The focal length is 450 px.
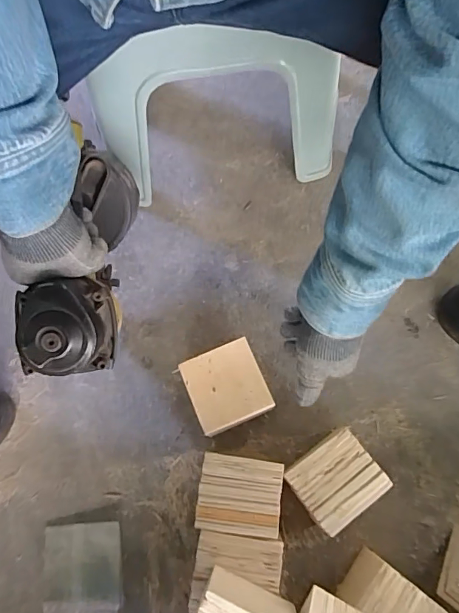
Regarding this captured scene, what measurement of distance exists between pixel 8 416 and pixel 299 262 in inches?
18.13

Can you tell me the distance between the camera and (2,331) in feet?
2.21

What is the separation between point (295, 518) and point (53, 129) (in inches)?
20.50

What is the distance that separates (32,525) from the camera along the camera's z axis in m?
0.58

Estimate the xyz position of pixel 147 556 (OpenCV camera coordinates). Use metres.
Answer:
(-0.103, 0.313, 0.563)

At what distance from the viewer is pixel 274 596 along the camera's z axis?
0.47 metres

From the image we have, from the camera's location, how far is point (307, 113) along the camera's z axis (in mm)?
592

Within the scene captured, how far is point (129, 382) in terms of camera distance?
63.0cm

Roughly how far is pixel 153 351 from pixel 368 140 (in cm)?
42.1

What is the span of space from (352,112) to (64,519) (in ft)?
2.47

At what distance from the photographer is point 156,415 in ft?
2.02

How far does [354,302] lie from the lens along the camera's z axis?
1.292 ft

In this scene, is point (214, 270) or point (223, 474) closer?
point (223, 474)

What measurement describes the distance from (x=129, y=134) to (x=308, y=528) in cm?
56.3

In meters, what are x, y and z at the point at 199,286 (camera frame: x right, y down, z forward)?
(-0.045, -0.029, 0.672)

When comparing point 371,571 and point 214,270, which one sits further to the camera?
point 214,270

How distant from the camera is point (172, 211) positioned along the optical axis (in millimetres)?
714

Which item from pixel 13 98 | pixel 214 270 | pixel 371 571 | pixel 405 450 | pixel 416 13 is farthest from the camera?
pixel 214 270

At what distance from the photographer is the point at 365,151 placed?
33.0 centimetres

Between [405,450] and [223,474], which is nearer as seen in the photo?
[223,474]

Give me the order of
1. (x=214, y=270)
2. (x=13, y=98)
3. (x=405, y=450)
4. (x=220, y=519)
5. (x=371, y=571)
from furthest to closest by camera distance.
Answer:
(x=214, y=270), (x=405, y=450), (x=371, y=571), (x=220, y=519), (x=13, y=98)

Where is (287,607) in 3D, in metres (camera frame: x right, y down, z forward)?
(0.060, 0.309, 0.460)

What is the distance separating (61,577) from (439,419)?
530 mm
